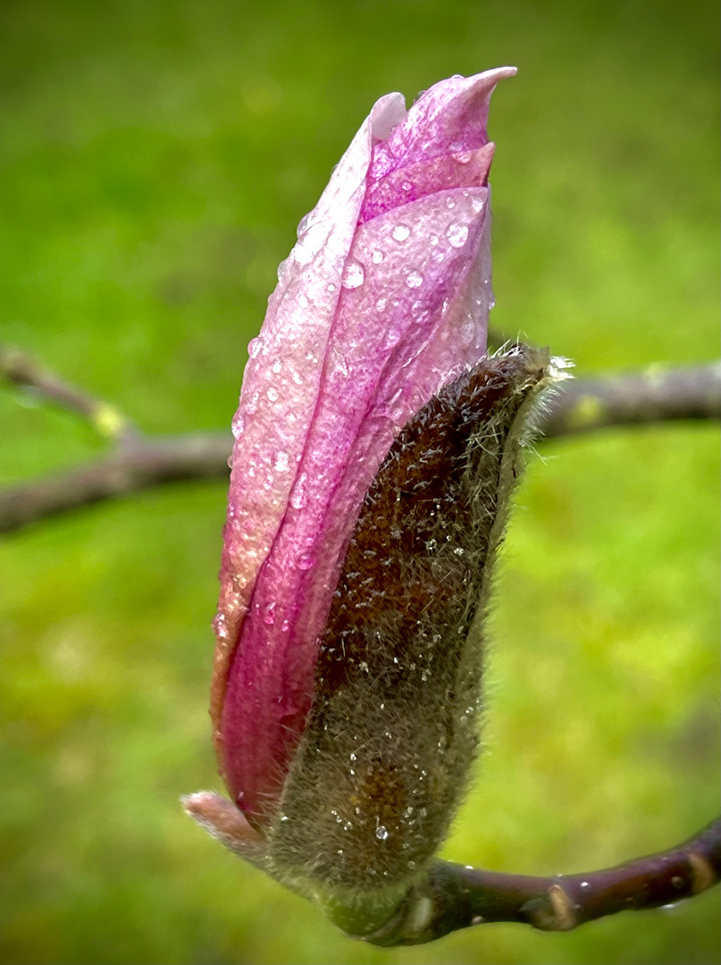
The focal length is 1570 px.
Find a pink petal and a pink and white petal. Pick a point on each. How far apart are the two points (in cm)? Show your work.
Pink petal: at (339, 405), depth ≈ 9.7 cm
Pink and white petal: at (347, 458), depth ≈ 9.7 cm
Offset in the image plane ≈ 0.3 cm
Depth offset = 9.7 - 9.7 = 0.0 cm
Straight-line distance = √(offset in the image plane² + depth offset²) = √(0.3² + 0.0²) = 0.3 cm
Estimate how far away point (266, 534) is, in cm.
10.0
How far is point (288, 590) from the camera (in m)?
0.100
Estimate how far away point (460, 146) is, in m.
0.097
